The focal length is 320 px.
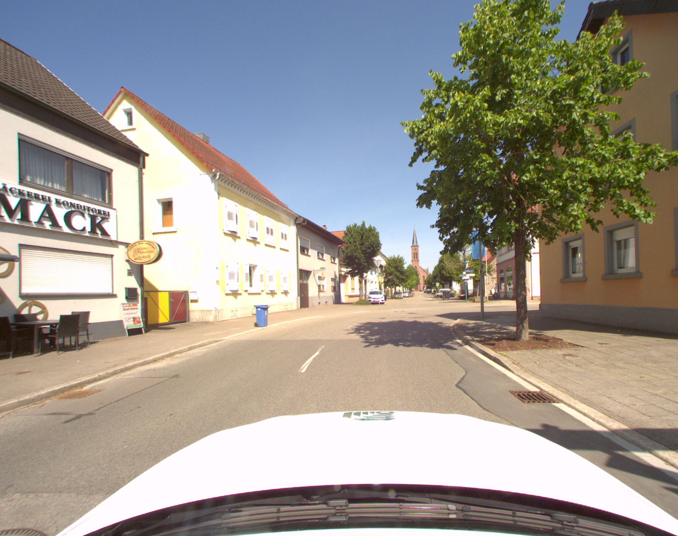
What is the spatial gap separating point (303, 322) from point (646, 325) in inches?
503

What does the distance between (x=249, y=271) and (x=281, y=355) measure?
472 inches

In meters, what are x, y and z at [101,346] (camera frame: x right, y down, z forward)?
(-6.43, 2.16, 9.09)

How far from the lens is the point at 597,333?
7.71 metres

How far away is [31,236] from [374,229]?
83.5ft

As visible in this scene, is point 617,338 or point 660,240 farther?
point 660,240

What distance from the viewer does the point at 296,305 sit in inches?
969

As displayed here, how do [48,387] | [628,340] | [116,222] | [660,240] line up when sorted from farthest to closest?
[116,222] > [660,240] > [628,340] > [48,387]

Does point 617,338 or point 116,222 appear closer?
point 617,338

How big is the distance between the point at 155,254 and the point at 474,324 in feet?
37.4

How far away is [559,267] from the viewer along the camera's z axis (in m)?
11.9

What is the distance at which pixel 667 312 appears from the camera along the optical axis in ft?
24.1

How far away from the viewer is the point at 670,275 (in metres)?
7.35

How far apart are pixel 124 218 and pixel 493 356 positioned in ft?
40.1

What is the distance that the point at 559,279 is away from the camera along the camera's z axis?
1184 cm

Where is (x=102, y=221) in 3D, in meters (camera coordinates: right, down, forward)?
(-7.40, -1.41, 10.78)

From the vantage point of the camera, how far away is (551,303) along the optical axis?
484 inches

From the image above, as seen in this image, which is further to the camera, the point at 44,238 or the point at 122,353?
the point at 44,238

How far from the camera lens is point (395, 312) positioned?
19.7m

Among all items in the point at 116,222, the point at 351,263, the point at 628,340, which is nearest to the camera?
the point at 628,340

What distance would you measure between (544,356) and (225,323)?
1324cm

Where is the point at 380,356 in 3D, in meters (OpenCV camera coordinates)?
(0.97, 2.01, 7.13)

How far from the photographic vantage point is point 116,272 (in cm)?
1121
